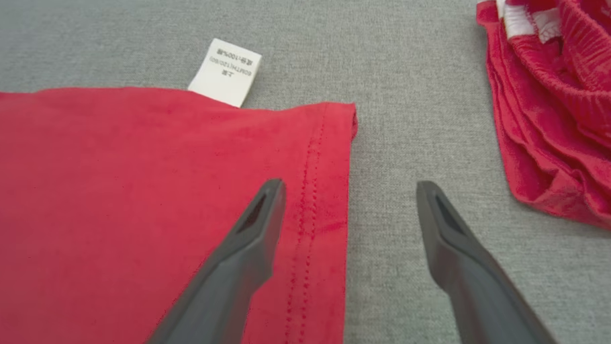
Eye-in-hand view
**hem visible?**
yes

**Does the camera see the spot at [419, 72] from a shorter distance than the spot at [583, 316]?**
no

